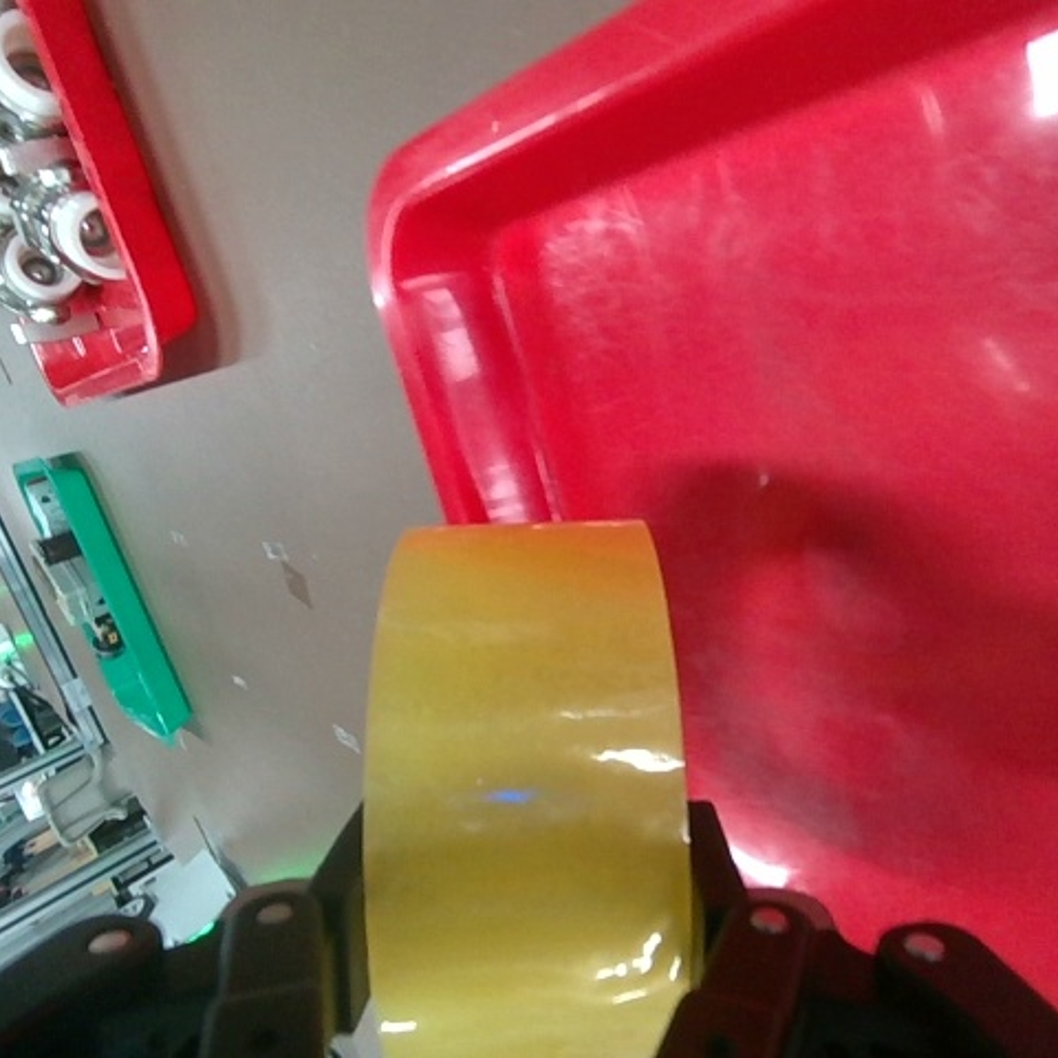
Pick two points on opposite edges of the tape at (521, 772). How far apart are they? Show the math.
True span ≈ 4.7 cm
Opposite edges: (364, 790), (684, 790)
Span in pixels = 684 − 364 = 320 px
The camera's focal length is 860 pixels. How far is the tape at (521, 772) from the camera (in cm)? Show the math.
Distance from the camera = focal length × true span / span in pixels = 860 × 4.7 / 320 = 12.6 cm
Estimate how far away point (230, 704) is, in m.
0.76
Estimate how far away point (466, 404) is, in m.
0.26
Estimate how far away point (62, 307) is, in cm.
56.3
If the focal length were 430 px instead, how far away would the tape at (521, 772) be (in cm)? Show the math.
Distance from the camera = focal length × true span / span in pixels = 430 × 4.7 / 320 = 6.3 cm
